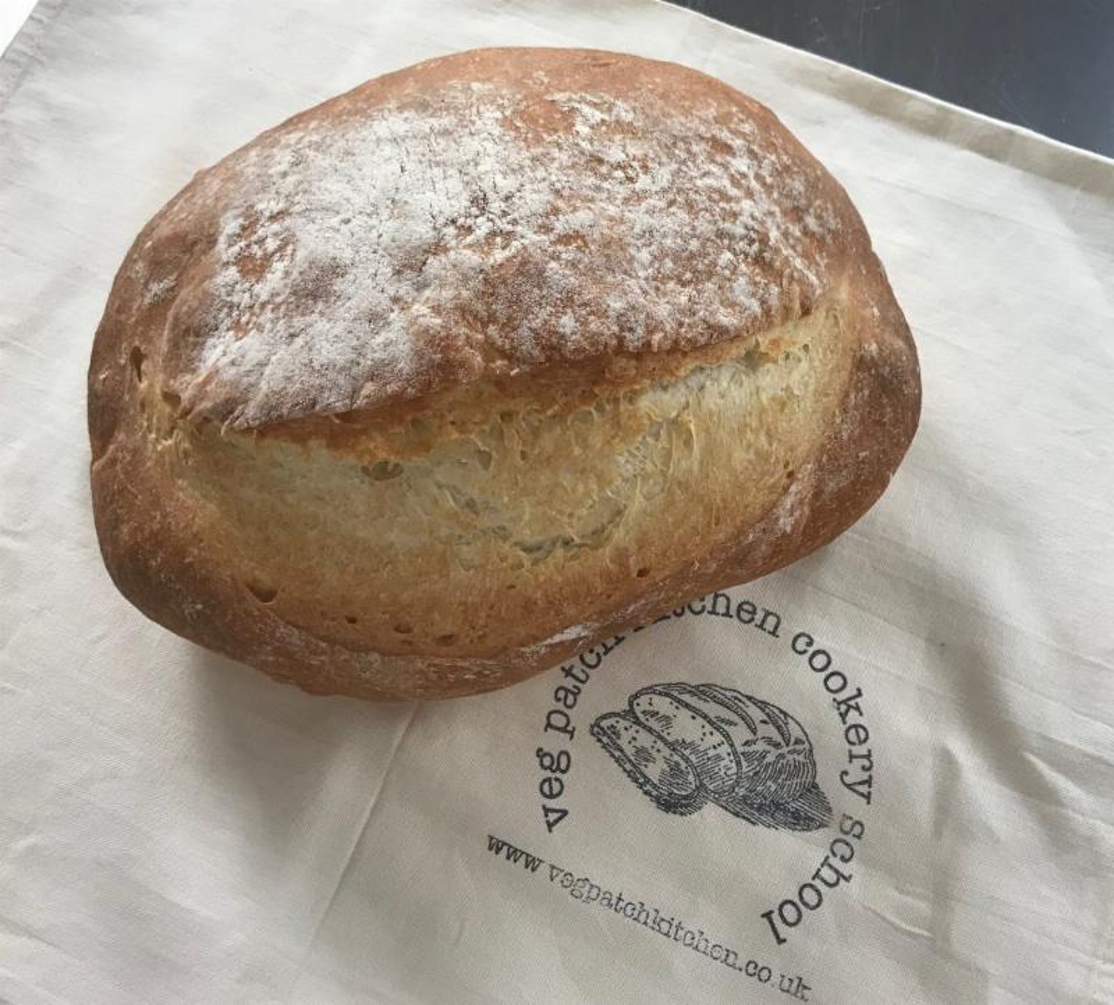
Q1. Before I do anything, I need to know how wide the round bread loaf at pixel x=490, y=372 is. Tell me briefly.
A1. Around 23.5 cm across.

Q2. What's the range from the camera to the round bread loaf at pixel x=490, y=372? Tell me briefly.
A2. About 41.9 cm from the camera.

